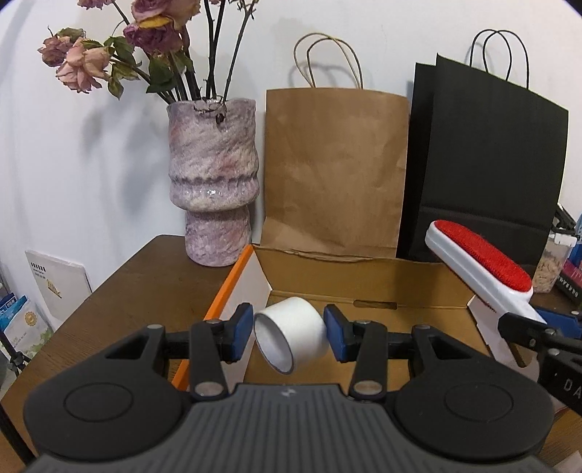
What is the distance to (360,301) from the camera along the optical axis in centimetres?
33.4

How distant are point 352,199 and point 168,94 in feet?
0.958

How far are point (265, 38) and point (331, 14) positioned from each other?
11.2cm

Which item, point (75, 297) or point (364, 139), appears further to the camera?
point (75, 297)

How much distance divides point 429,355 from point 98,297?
390 mm

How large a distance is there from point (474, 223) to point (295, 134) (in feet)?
0.905

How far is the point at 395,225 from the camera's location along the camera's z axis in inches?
14.09

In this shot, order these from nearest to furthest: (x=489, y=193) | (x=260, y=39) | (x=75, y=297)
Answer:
(x=489, y=193), (x=260, y=39), (x=75, y=297)

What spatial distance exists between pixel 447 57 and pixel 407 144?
18.4 centimetres

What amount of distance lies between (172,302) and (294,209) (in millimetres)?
212

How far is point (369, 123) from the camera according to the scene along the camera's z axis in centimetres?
32.1

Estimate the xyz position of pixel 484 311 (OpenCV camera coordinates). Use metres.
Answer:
(0.253, 0.089, 0.278)

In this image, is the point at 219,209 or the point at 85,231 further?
the point at 85,231

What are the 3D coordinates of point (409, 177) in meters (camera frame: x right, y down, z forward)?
(0.165, -0.091, 0.340)

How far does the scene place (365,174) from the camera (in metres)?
0.343

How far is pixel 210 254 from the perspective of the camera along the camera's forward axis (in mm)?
383

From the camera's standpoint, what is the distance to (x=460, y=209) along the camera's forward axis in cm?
30.0

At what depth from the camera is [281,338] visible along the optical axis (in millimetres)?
144

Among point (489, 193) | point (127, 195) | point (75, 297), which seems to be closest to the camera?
point (489, 193)

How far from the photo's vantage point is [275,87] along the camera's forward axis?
371 mm

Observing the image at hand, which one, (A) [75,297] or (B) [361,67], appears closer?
(B) [361,67]

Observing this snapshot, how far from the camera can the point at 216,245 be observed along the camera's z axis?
1.243 ft

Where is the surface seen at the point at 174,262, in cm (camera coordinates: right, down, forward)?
(-18.2, 3.1, 40.2)
